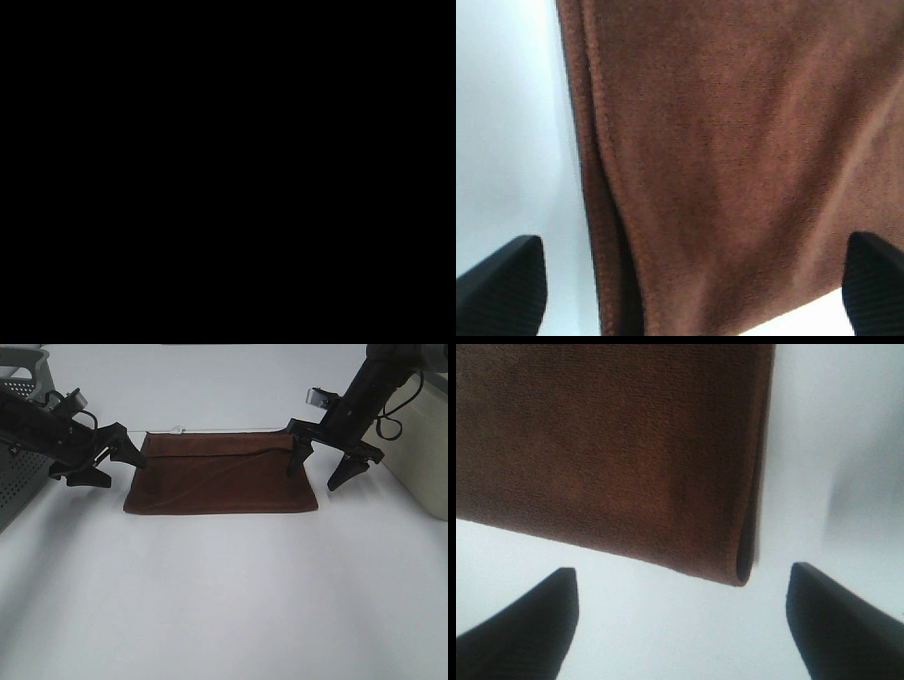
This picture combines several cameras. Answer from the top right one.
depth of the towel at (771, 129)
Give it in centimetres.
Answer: 21.7
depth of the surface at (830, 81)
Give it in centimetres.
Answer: 24.2
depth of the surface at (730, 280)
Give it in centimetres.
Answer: 19.9
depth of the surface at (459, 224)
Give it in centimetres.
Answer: 14.4
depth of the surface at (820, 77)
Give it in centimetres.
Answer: 23.8
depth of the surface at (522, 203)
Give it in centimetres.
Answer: 15.5
